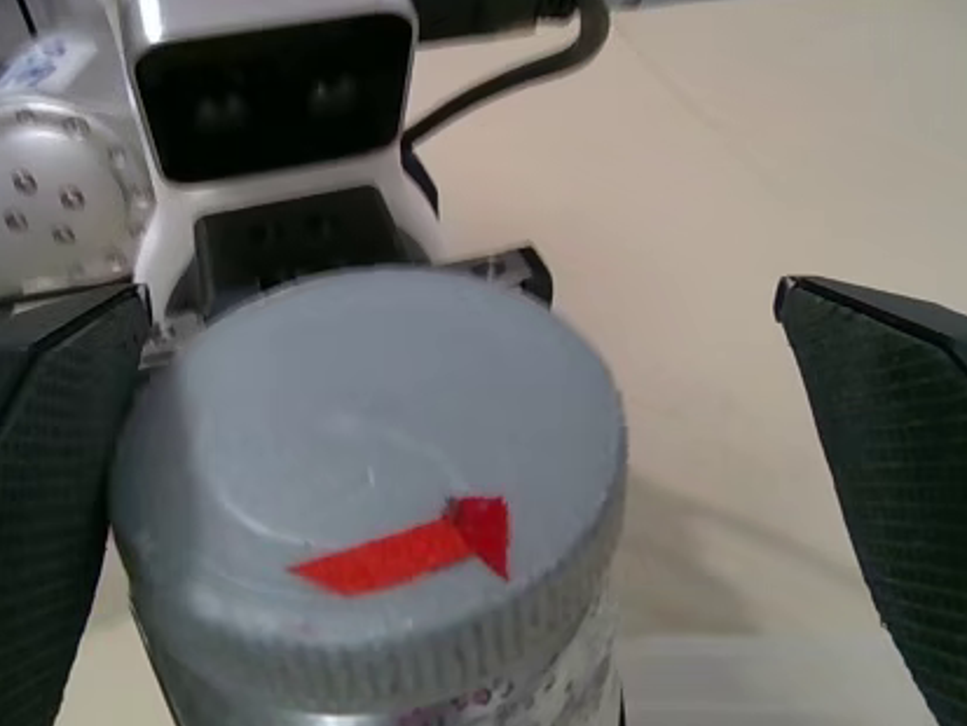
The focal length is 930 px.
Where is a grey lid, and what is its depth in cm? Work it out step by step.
Position in the image: (352, 401)
Opposite edges: (113, 490), (621, 490)
Size in the image = 621 - 113 = 508 px
Actual size ≈ 4.5 cm
Depth = focal length · actual size / size in the image = 930 · 4.5 / 508 = 8.2 cm
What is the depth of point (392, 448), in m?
0.080
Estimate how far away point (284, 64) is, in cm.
13.6
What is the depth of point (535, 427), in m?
0.082
